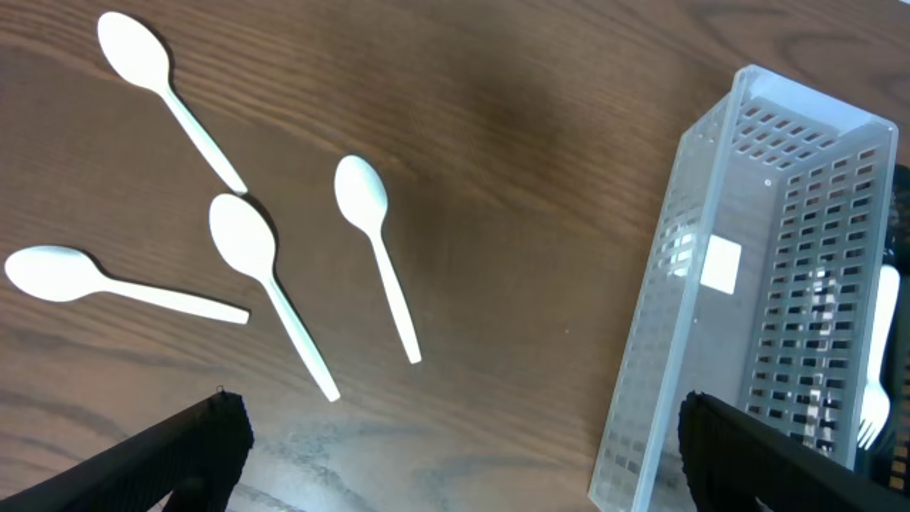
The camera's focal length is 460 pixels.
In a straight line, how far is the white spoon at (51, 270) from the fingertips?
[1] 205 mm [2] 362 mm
2
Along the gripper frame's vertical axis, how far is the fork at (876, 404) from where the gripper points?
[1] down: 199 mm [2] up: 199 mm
1
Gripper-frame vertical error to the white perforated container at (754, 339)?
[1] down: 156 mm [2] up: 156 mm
1
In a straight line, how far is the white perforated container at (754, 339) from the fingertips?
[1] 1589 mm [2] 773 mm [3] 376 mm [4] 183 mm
3
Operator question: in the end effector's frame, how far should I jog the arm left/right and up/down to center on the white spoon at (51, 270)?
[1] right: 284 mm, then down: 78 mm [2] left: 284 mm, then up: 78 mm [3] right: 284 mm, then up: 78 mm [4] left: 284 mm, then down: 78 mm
4
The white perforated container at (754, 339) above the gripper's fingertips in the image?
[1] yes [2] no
1
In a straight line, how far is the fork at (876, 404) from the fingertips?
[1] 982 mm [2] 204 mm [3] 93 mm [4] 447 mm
4
